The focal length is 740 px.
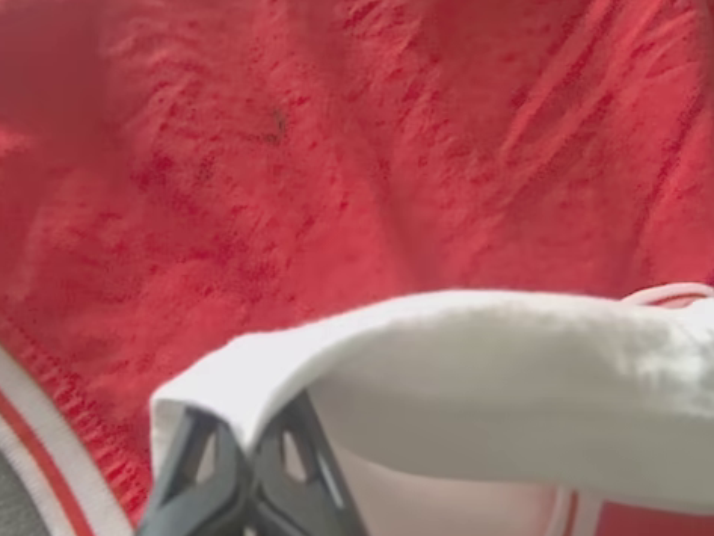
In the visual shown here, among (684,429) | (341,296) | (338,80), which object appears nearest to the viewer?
(684,429)

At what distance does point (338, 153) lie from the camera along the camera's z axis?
190 millimetres

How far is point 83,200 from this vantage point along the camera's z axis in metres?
0.168

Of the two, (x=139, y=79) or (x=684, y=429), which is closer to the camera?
(x=684, y=429)

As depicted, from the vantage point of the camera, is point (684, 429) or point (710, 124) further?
point (710, 124)

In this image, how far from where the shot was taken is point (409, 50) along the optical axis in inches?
8.33

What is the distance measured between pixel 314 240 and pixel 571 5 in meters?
0.120

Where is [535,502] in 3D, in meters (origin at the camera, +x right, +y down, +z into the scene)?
(0.034, 0.045, 0.148)

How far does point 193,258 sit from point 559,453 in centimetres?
9.0

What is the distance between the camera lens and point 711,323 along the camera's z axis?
5.55 inches

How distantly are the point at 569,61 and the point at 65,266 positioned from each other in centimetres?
15.7

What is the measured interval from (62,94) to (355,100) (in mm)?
76

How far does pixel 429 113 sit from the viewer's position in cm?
20.5

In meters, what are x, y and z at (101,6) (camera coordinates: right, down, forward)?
(-0.063, -0.065, 0.175)

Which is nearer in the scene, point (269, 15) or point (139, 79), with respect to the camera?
point (139, 79)

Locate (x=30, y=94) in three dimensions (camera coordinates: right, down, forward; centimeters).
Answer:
(-7.9, -4.2, 16.8)

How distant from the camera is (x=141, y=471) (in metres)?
0.148

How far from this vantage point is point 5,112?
16.6 cm

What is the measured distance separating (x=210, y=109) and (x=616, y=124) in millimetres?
117

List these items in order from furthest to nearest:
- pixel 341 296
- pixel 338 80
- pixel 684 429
pixel 338 80 > pixel 341 296 > pixel 684 429

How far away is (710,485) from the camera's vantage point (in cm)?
13.5

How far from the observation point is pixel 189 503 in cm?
7.7

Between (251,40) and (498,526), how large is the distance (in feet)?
0.437
